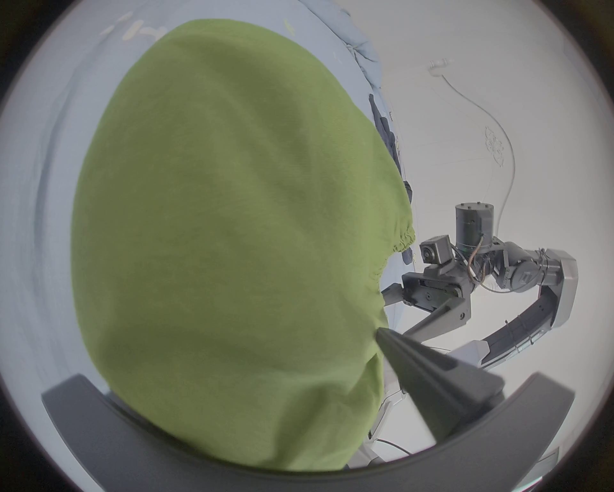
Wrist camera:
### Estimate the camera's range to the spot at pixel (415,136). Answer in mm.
That's 722 mm.

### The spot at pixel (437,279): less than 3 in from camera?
No.

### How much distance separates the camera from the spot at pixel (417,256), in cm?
It's roughly 74.8 cm from the lens.

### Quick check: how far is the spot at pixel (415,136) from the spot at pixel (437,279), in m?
Close to 0.993 m.

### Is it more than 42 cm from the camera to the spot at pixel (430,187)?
Yes.

